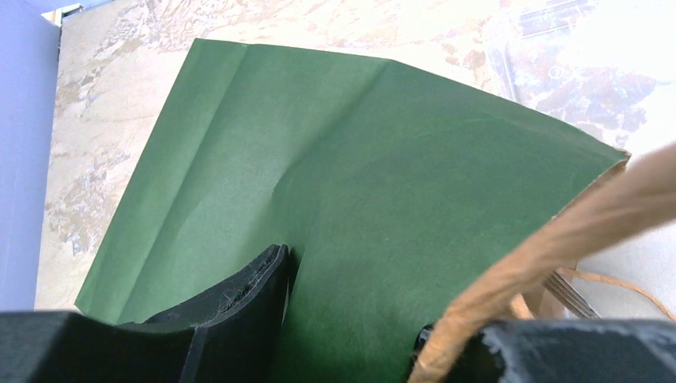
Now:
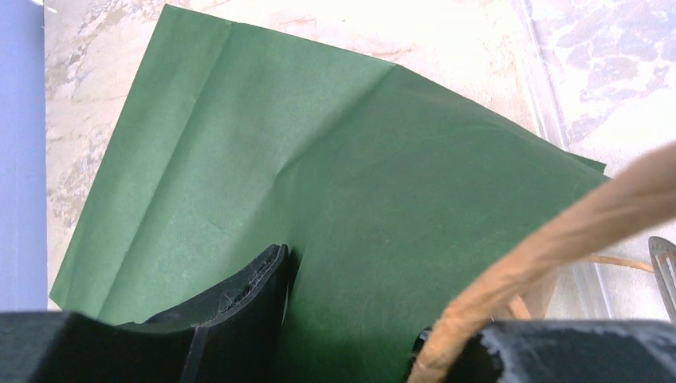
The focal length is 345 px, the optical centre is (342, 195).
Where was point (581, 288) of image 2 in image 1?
hidden
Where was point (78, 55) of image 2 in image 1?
[92, 77]
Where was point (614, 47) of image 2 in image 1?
[583, 115]
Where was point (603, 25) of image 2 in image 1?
[574, 95]
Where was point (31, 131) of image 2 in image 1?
[35, 144]
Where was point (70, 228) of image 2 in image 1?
[66, 242]
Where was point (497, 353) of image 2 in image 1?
on the gripper
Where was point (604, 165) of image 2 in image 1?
hidden
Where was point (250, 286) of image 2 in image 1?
on the gripper
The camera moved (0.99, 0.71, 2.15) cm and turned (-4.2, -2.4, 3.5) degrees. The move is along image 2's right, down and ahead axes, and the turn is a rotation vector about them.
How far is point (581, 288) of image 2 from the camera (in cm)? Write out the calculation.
In image 1: hidden, so can't triangulate
Depth by eye ≈ 22.1 cm
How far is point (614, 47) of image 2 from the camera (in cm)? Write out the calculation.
In image 1: (583, 115)
Lens distortion: small
Without the rotation = (583, 115) rotated by (4.2, 2.4, -3.5) degrees = (604, 69)
Shift in y = 69 − 47 = 22 px
Pixels from centre = 69 − 195 = -126 px
Depth = (focal length × move down − pixels from centre × move ahead) ÷ shift = (345 × 0.71 − (-126) × 2.15) ÷ 22 = (244.95 − (-270.9)) ÷ 22 = 515.85 ÷ 22 = 23.4 cm
